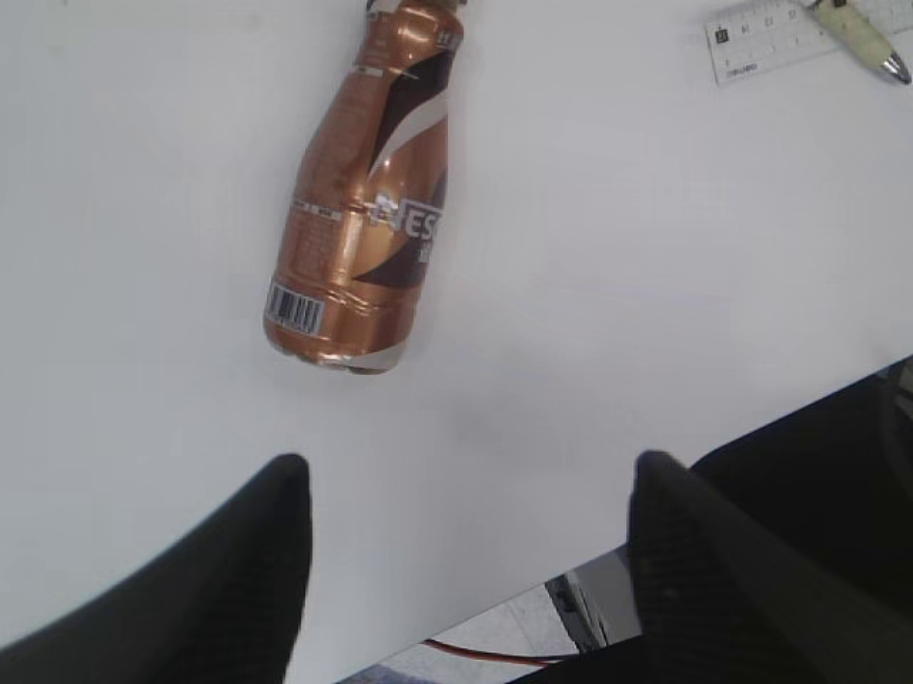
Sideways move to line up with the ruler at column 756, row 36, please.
4.7 inches right

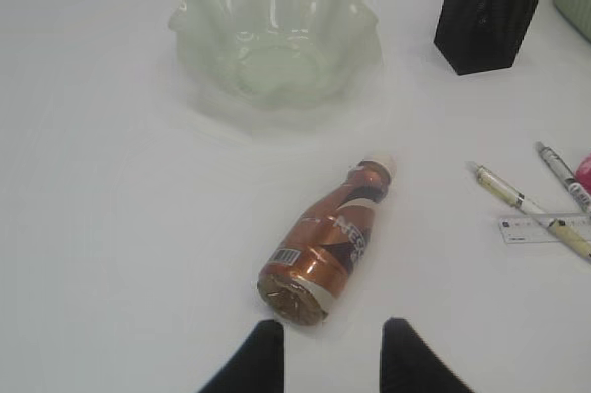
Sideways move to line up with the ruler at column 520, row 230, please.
6.6 inches right

